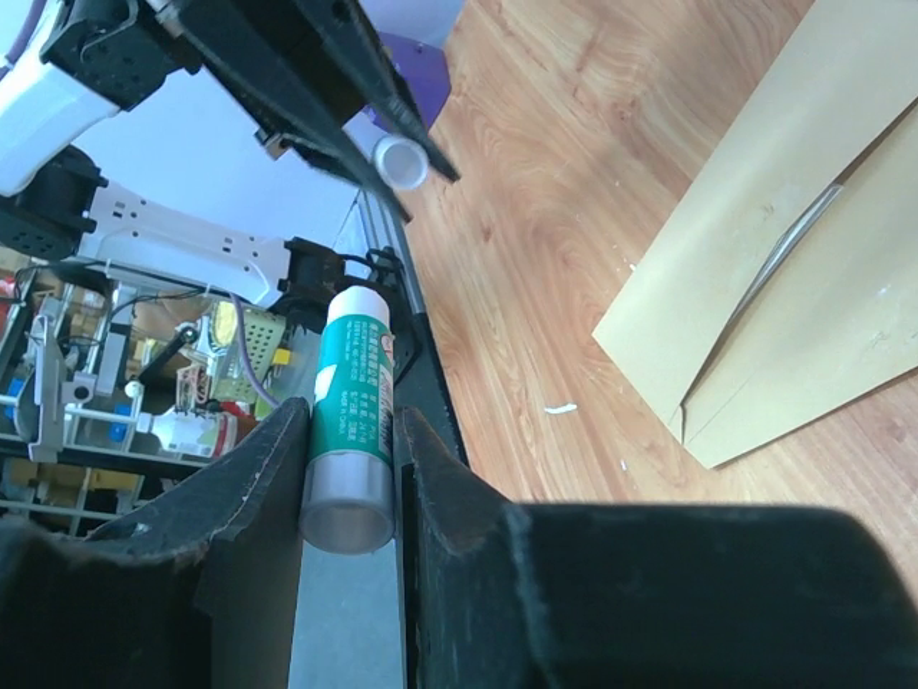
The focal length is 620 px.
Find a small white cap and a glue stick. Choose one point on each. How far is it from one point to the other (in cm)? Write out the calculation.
Small white cap: pixel (400, 157), depth ≈ 25.1 cm
Glue stick: pixel (349, 474), depth ≈ 12.0 cm
Difference across the image ≈ 10.2 cm
Depth difference = 25.1 − 12.0 = 13.1 cm
Total distance = √(difference across the image² + depth difference²) = √(10.2² + 13.1²) = 16.6 cm
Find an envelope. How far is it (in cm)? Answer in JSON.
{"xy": [861, 128], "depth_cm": 27.8}
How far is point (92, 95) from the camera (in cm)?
38.0
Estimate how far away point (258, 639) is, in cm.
8.7
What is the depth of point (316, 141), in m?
0.263
